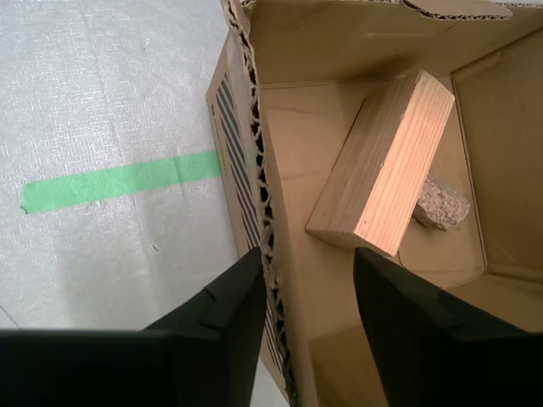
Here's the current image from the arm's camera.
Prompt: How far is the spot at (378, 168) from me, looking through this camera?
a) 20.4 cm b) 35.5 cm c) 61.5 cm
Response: a)

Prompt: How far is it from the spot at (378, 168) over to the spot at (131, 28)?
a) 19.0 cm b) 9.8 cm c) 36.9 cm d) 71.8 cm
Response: a)

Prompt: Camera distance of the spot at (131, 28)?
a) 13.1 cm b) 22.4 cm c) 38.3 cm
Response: b)

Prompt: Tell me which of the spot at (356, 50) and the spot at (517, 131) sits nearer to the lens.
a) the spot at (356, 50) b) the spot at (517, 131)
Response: a)

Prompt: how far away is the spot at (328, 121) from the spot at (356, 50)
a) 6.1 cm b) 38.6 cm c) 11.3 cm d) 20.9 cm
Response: a)

